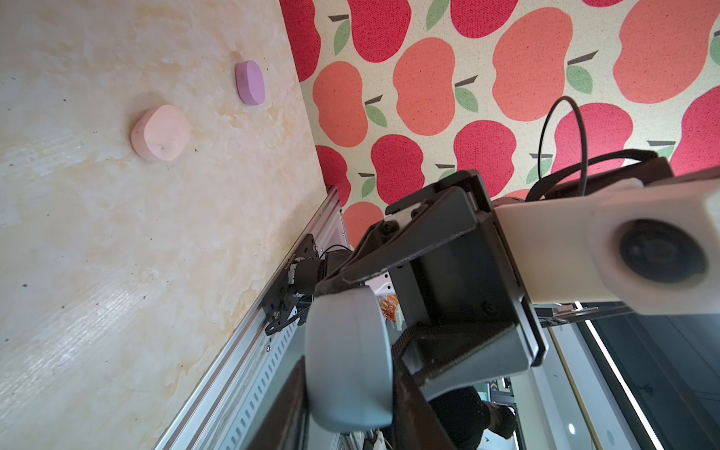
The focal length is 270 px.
Question: How far does the surface at (x=667, y=90) lie from the point of view of this shot in inches? Answer in JSON.
Answer: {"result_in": 20.4}

Question: Estimate how far the surface at (x=77, y=78) lies from the surface at (x=127, y=217) in the physical scene. Give it in inches. Answer in JSON.
Answer: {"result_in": 4.5}

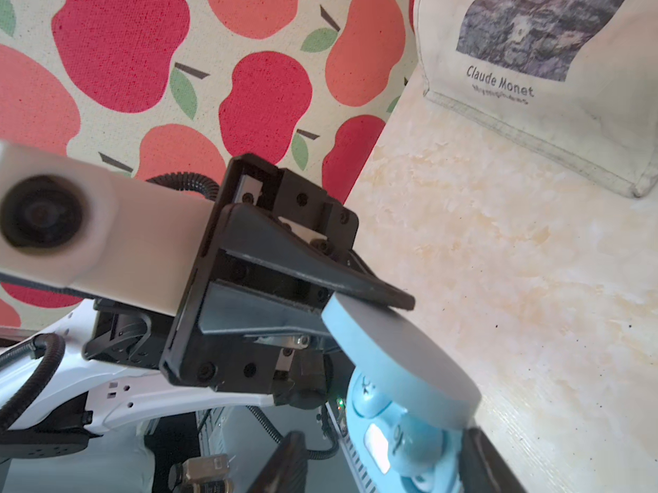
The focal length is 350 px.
Question: How far does the surface at (x=261, y=192) lie from the point of view of this shot in inches? Answer in JSON.
Answer: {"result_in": 6.2}

Question: Estimate how far the surface at (x=435, y=173) lies from the surface at (x=644, y=253) in the physical scene. Give it in inches. Answer in JSON.
Answer: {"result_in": 11.1}

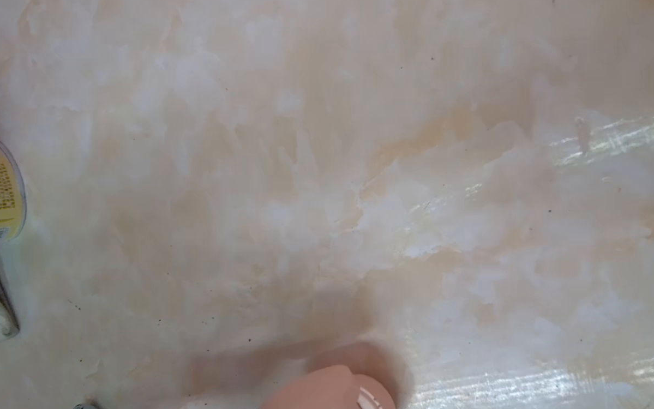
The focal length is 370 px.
Question: How far does the surface at (x=402, y=383) lie from the point of view of this shot in inches? Answer in JSON.
Answer: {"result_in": 6.9}

Question: Estimate how far the surface at (x=181, y=274) lies from the surface at (x=589, y=292) in the physical scene. Give it in inches. Answer in JSON.
Answer: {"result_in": 8.7}

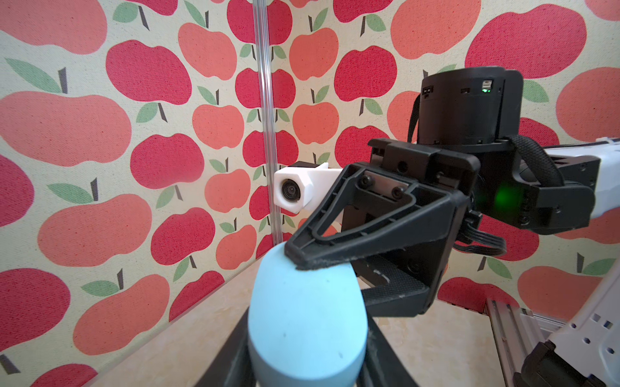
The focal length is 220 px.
Question: How far does the surface at (x=300, y=206) lie from the point of view of this shot in inches? Answer in JSON.
Answer: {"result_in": 6.3}

Question: Estimate how far the surface at (x=463, y=334) lies from the surface at (x=162, y=370) in the physical scene. Give it in inches. Answer in JSON.
Answer: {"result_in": 26.4}

